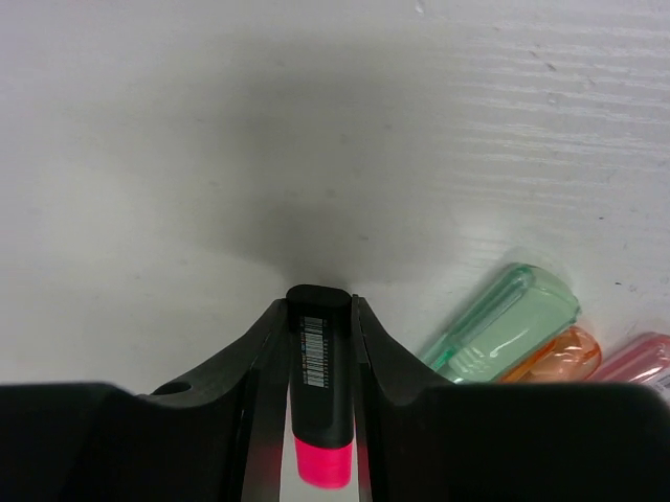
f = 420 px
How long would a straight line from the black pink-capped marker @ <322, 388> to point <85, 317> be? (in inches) 5.1in
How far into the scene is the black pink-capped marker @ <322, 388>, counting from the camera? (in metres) 0.154m
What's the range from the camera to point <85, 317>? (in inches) 7.9in
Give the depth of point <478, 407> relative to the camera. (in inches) 1.3in
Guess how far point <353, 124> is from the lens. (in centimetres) 13.0cm
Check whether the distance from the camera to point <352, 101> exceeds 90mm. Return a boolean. True
